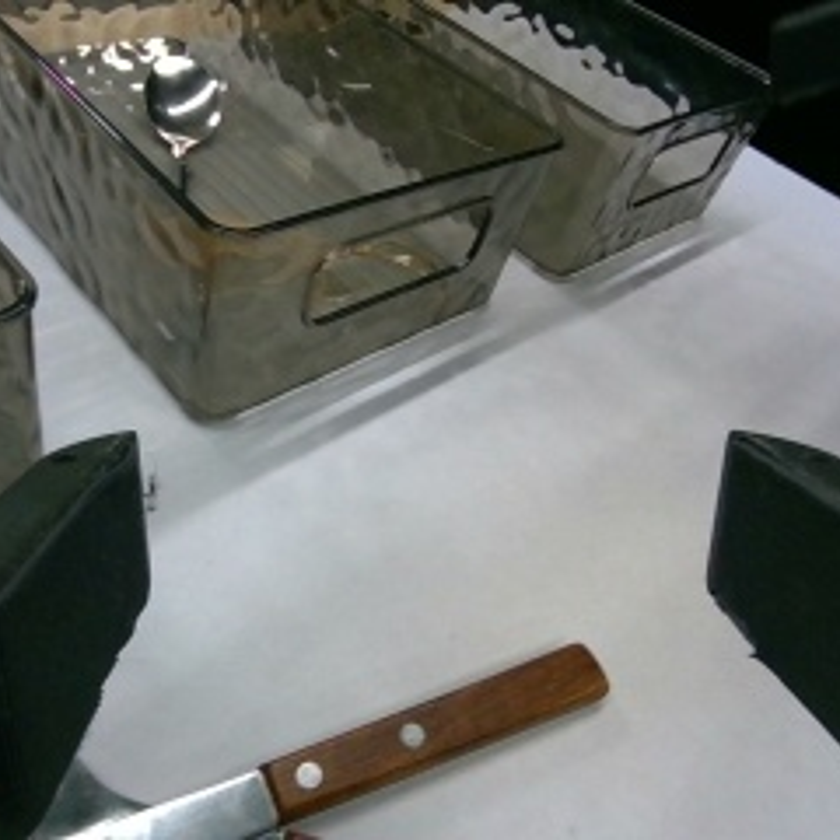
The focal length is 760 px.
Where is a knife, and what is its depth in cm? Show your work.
Location: (362, 761)
Endpoints: (331, 739), (354, 797)
Apparent span = √((354 − 331)² + (797 − 739)²) = 62 px
True span ≈ 1.4 cm
Distance = focal length × true span / apparent span = 760 × 1.4 / 62 = 17.2 cm
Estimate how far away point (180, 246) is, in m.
0.208
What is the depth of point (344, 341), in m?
0.265
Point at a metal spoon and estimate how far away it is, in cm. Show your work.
Location: (183, 85)
Endpoints: (155, 64), (212, 135)
Apparent span = √((212 − 155)² + (135 − 64)²) = 91 px
True span ≈ 4.1 cm
Distance = focal length × true span / apparent span = 760 × 4.1 / 91 = 34.2 cm
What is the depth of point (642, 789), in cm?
19.8
